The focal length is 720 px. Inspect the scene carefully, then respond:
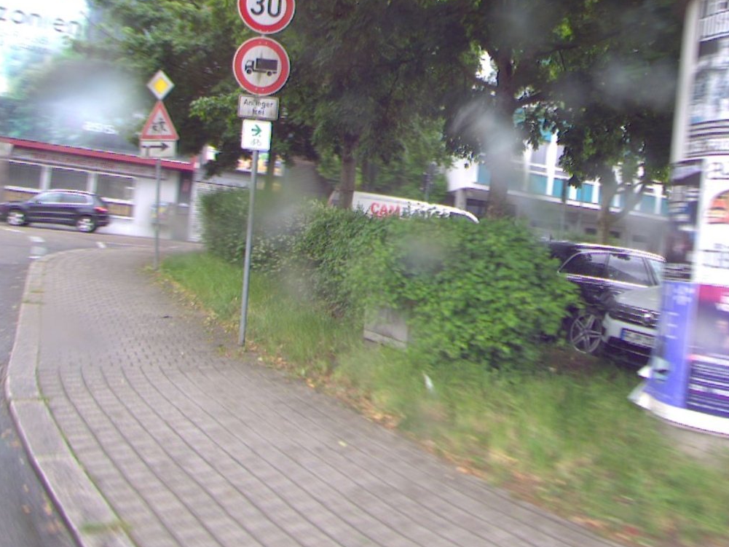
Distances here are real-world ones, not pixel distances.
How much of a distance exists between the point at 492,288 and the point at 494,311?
197 millimetres

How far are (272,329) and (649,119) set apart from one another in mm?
4782

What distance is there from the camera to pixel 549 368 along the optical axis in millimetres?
7032

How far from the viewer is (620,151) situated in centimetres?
955

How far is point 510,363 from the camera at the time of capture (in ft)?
20.6

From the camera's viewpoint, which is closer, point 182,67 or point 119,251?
point 182,67

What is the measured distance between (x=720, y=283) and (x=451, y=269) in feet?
8.24

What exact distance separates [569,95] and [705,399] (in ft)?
14.8

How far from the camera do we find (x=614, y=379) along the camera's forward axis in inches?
277

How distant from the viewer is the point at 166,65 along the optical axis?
14.9 meters

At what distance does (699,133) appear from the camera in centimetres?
479

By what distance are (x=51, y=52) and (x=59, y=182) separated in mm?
5440

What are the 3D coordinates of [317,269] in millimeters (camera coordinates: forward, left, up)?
(11070, 681, 59)

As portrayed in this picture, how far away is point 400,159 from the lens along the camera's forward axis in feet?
57.3

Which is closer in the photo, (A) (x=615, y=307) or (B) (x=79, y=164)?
(A) (x=615, y=307)

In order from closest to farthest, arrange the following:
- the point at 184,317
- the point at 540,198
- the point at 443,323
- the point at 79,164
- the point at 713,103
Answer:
the point at 713,103 → the point at 443,323 → the point at 184,317 → the point at 79,164 → the point at 540,198

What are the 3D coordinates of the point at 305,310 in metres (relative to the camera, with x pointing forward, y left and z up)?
(9.54, 0.73, -0.46)

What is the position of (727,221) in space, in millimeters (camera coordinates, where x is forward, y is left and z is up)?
(4582, -2452, 333)

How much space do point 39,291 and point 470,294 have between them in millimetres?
7141

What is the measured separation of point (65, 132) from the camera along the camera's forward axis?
33.1 metres

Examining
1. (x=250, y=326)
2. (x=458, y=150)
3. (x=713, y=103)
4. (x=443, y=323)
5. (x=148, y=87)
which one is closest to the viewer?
(x=713, y=103)

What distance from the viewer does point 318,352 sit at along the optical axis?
7550 mm

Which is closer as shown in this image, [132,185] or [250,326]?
[250,326]
